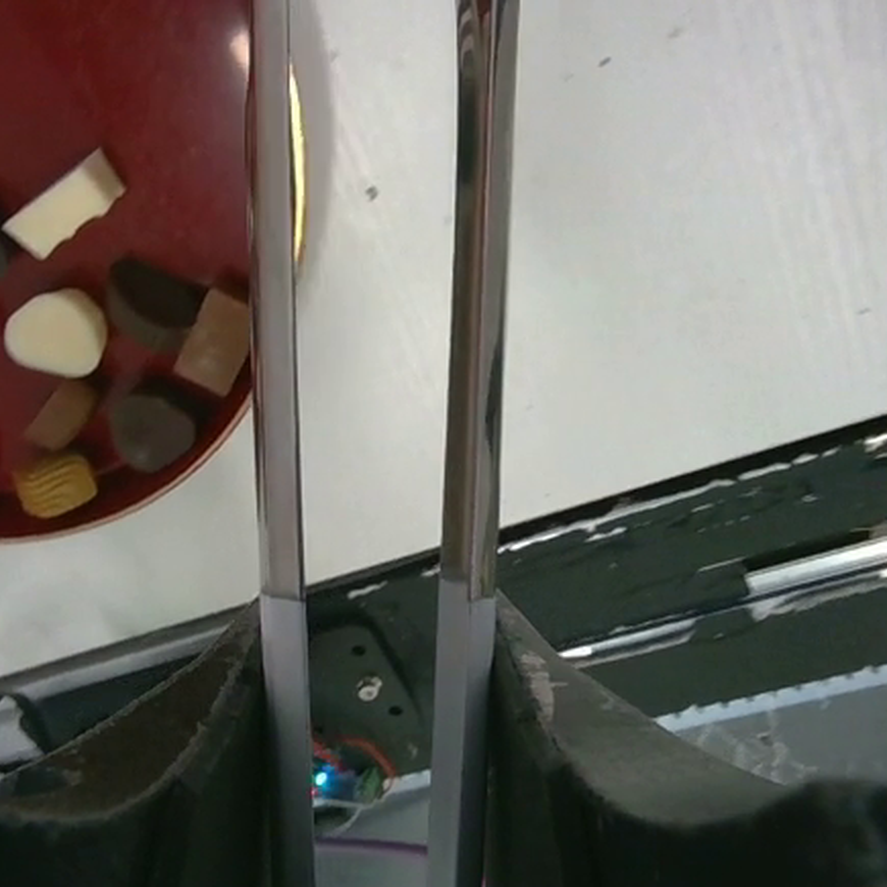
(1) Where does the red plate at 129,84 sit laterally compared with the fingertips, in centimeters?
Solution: 8.1cm to the left
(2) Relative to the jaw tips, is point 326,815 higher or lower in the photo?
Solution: Lower
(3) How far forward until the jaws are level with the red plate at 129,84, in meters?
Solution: Approx. 0.198m
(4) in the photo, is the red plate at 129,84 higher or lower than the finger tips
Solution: Higher
